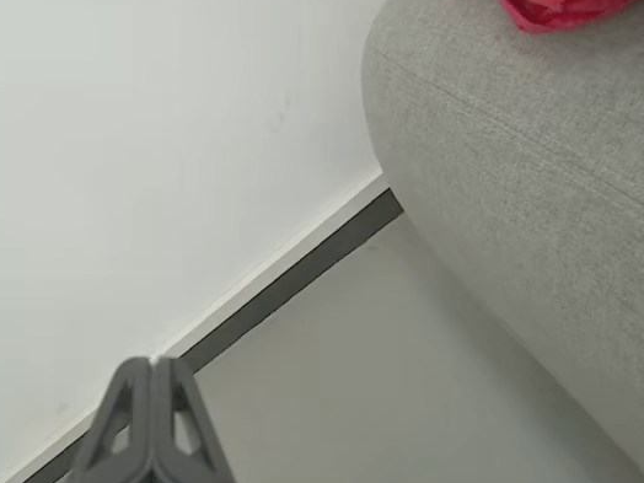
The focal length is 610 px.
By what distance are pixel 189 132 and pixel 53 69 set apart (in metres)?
0.155

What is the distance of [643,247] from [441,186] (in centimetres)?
13.4

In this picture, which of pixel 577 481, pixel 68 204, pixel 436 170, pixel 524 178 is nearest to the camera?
pixel 524 178

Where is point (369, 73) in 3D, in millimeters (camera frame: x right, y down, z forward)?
(27, -110, 437)

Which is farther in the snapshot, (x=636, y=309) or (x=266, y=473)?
(x=266, y=473)

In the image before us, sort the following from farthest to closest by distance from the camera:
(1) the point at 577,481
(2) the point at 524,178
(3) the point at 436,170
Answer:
1. (1) the point at 577,481
2. (3) the point at 436,170
3. (2) the point at 524,178

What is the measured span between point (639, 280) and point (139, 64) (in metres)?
0.510

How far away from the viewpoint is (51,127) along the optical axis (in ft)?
1.984

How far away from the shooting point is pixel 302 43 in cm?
66.4

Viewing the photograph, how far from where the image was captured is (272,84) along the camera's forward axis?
2.206 ft

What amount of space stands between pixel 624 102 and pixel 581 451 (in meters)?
0.351

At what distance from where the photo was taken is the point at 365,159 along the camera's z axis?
29.81 inches

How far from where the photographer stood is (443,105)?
0.346m

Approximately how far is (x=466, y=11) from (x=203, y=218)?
1.426 ft

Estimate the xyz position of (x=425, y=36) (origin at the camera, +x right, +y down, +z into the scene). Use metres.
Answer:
(0.053, -0.110, 0.372)

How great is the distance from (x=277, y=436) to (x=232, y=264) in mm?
222

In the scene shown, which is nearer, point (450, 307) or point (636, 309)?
point (636, 309)

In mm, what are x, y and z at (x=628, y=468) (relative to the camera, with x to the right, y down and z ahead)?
(225, 170, 489)

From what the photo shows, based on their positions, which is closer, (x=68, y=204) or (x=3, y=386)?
(x=68, y=204)

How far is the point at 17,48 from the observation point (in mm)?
561

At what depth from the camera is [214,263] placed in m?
0.755

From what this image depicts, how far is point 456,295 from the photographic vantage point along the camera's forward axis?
68.1 cm

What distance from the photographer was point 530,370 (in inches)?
23.00
